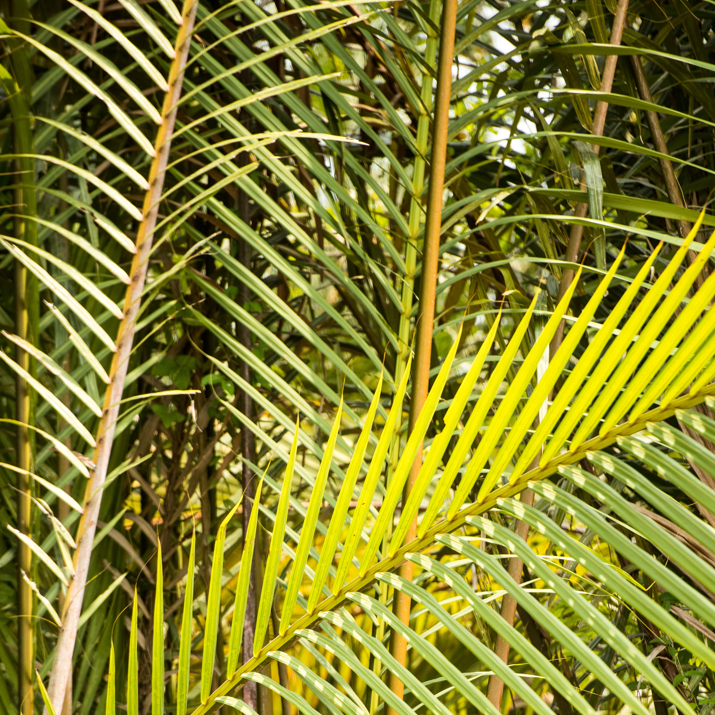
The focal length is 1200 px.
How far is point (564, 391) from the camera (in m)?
1.834
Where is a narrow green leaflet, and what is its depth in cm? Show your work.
Position in the image: (310, 525)
Opposite edges: (280, 632), (341, 399)
Apparent size = √((341 − 280)² + (632 − 399)²) = 241 px
Actual size ≈ 40.0 cm
Distance = focal length × actual size ÷ apparent size = 1200 × 40.0 ÷ 241 = 199.2 cm
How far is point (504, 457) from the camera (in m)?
1.852
